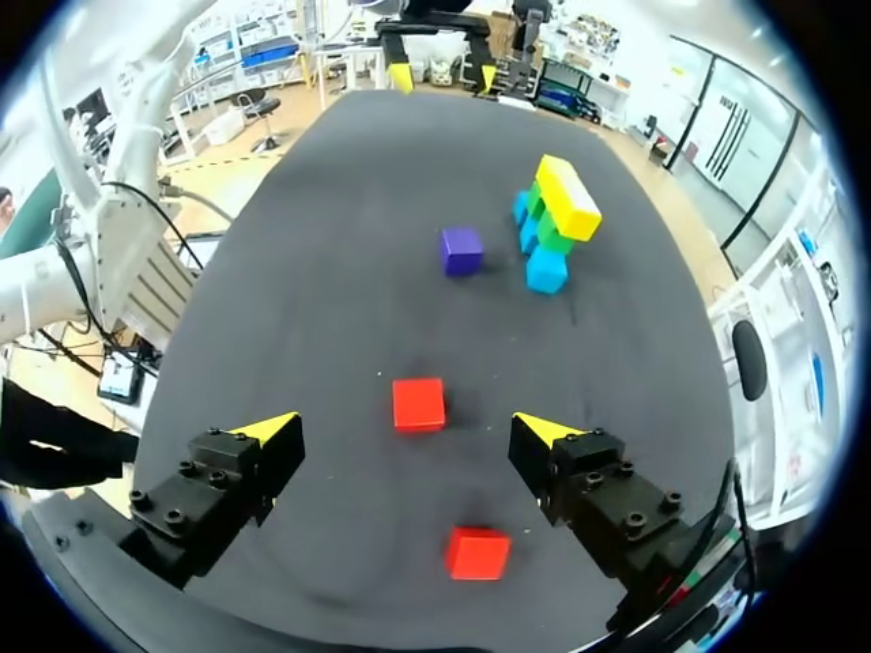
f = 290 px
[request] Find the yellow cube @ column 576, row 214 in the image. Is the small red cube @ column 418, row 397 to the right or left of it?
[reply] left
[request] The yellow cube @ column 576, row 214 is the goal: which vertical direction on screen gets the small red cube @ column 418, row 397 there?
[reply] up
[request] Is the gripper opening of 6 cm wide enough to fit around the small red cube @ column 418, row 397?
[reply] Yes.
